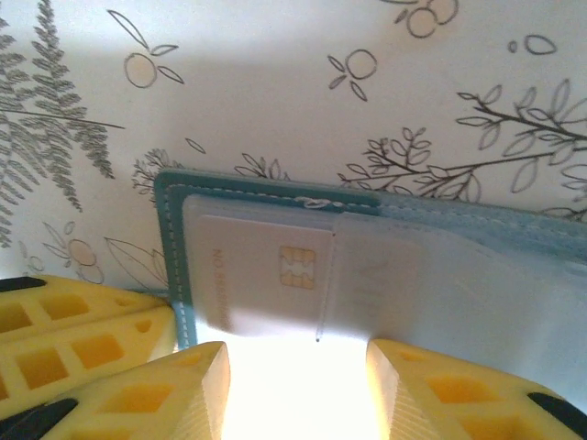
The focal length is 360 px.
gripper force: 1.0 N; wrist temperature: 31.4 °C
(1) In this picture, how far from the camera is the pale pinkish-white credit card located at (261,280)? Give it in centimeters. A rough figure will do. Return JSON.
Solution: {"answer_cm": 9}
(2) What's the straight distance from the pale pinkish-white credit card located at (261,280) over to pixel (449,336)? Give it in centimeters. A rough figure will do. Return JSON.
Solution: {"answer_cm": 5}
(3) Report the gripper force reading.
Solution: The gripper force is 1.0 N.
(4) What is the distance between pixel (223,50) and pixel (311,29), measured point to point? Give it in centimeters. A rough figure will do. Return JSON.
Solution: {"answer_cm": 2}
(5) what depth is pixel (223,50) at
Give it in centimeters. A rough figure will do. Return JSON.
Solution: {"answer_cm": 8}
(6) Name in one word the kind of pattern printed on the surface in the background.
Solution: Botanical
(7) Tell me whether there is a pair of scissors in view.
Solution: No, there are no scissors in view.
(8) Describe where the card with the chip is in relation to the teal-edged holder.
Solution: The card is in a clear pocket of the teal-edged holder.
